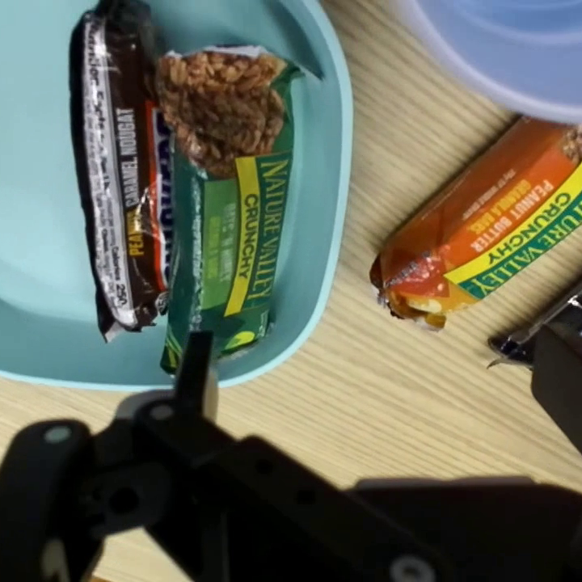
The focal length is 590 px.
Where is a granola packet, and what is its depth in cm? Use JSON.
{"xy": [555, 170], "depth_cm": 20.5}
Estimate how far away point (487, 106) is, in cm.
21.9
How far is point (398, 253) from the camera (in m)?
0.235
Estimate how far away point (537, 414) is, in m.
0.308
